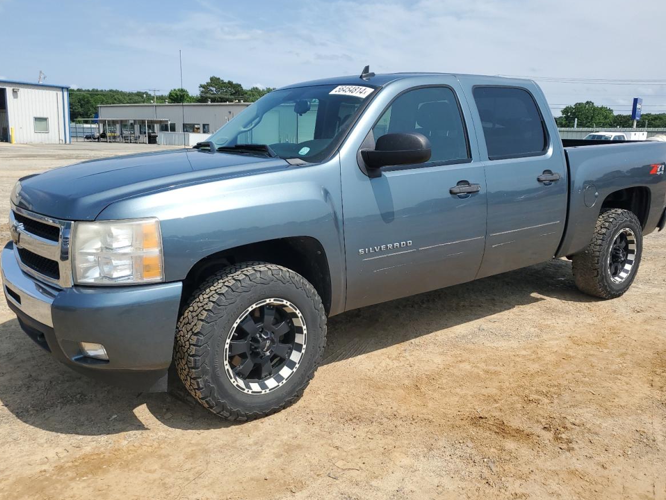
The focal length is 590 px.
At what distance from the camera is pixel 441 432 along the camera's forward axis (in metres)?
3.17

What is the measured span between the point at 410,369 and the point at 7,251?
269 cm

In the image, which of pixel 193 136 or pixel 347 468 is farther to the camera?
pixel 193 136

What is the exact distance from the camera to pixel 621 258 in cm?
566

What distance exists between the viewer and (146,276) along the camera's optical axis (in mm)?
2801

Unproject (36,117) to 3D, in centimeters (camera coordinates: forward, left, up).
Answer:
(4684, 2358, 1050)

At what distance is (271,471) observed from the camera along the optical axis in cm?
280

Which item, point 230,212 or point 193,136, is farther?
point 193,136

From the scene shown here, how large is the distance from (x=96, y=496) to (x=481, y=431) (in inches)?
76.3

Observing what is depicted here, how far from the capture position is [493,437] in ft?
10.3

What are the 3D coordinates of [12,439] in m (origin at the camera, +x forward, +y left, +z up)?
(3.04, 1.65, -0.98)

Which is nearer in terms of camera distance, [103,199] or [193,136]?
[103,199]

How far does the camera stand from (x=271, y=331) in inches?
128

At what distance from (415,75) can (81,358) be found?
9.06 feet

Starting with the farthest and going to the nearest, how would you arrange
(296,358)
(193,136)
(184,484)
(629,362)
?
(193,136) → (629,362) → (296,358) → (184,484)

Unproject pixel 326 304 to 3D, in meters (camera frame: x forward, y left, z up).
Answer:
(3.61, 0.04, -0.33)

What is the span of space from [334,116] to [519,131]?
1619mm

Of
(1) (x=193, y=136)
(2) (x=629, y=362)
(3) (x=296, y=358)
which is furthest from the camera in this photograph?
(1) (x=193, y=136)

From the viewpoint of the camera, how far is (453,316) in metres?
5.10

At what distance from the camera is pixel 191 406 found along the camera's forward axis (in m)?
3.44

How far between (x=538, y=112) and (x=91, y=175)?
347cm

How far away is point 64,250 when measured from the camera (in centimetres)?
279

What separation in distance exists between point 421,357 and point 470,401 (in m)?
0.70
